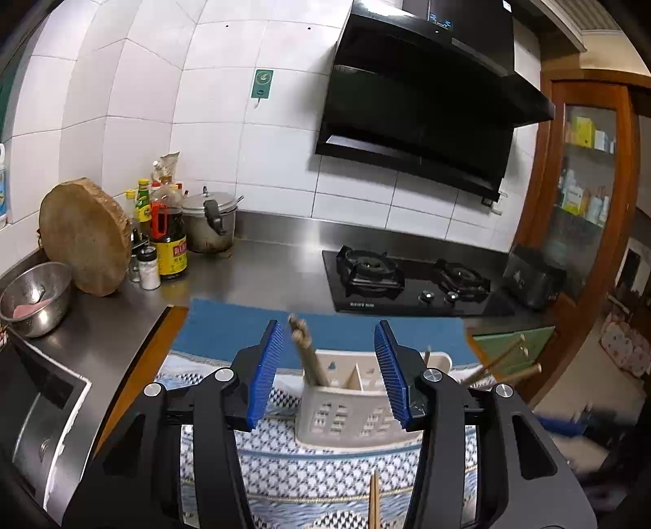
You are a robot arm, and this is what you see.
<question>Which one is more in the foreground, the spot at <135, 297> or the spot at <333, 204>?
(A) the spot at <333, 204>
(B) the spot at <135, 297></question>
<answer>(B)</answer>
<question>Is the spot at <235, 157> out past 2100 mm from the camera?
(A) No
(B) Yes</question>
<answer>(A)</answer>
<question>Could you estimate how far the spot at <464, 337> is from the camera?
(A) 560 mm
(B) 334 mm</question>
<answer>(A)</answer>
